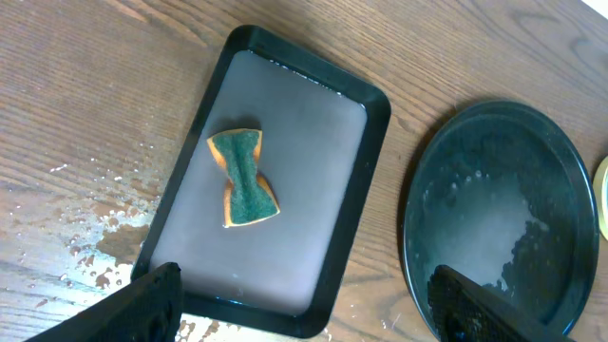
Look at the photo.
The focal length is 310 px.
Query: Tell me how far into the scene the small rectangular tray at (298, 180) sits, measured from the camera. Measure in millimetres. Leave out the unit.
Result: 341
Query: Tell me how far into the scene the sponge sits, measured from the camera. Measure in millimetres. Leave out the unit.
Result: 293
Query: need to line the fingers up with the sponge, which way, left or right?
Result: left
Query: The gripper needs to line up with the small rectangular tray; what side-to-side move does that take? Measure in millimetres.
Result: 8 left
